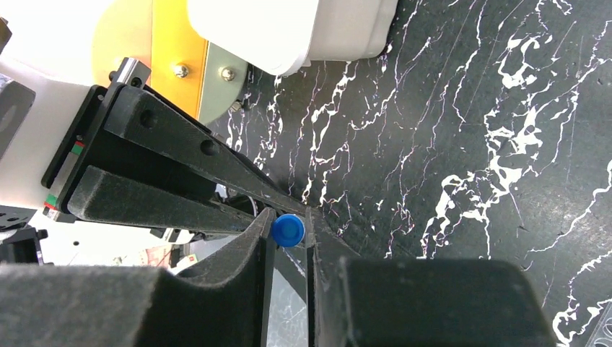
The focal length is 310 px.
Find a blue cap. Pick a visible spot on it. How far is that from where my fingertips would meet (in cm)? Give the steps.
Where the fingertips would meet: pixel (290, 213), depth ≈ 14.9 cm
Blue cap: pixel (287, 225), depth ≈ 12.6 cm
Forward = object depth - fingertip depth = 12.6 - 14.9 = -2.3 cm
Right of the fingertips ≈ 0.0 cm
Down from the fingertips ≈ 0.2 cm
Distance = √(forward² + right² + down²) = √((-2.3)² + 0.0² + 0.2²) = 2.3 cm
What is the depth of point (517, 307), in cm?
3.1
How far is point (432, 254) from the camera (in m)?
0.35
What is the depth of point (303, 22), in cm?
23.9
